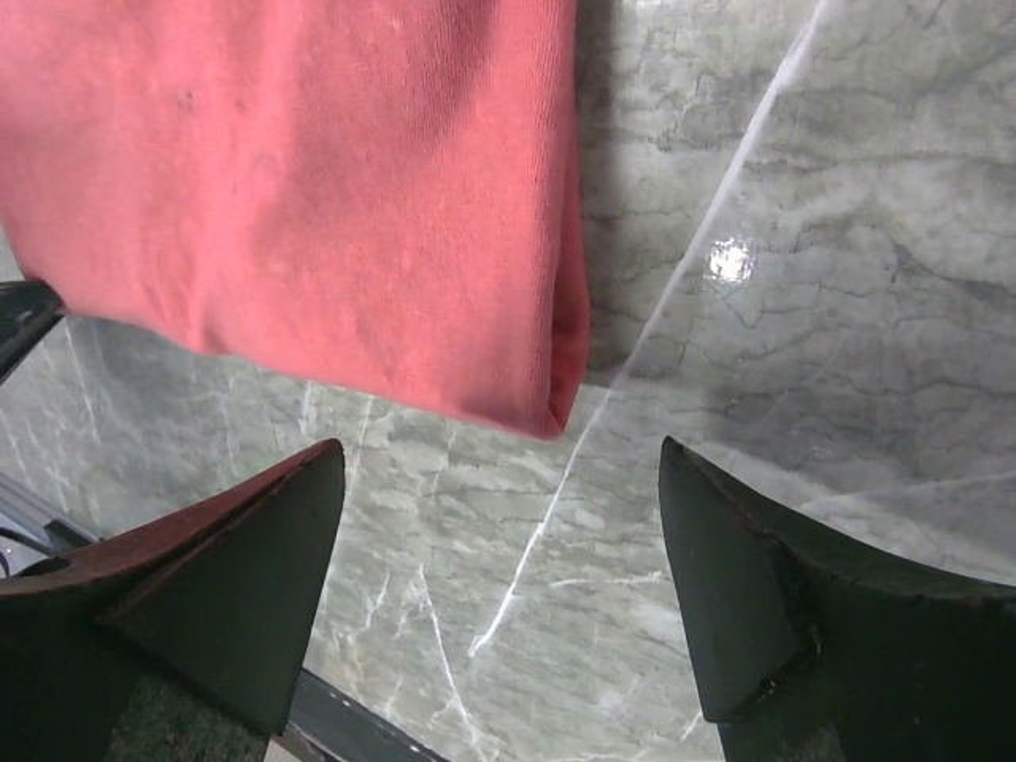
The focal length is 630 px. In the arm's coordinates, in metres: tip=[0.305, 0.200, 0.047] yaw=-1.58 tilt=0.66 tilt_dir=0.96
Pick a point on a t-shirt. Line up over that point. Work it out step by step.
T-shirt: at (319, 177)
Spot straight below the gripper: (525, 430)
Error right in the picture: about -0.062 m
Error up in the picture: about 0.056 m
Picture right, in the arm's axes = (cos(yaw), sin(yaw)) = (cos(-1.58), sin(-1.58)) = (-0.009, -1.000)
Picture up, in the arm's axes = (-sin(yaw), cos(yaw)) = (1.000, -0.009)
Move = error right * picture right + error up * picture up = -0.062 * (-0.009, -1.000) + 0.056 * (1.000, -0.009) = (0.057, 0.061) m
Target = tip + move = (0.305, 0.200) + (0.057, 0.061) = (0.362, 0.261) m
Distance to move = sqrt(0.057^2 + 0.061^2) = 0.083 m
Lined up before moving (within 0.02 m)? 0.083 >= 0.02, so no
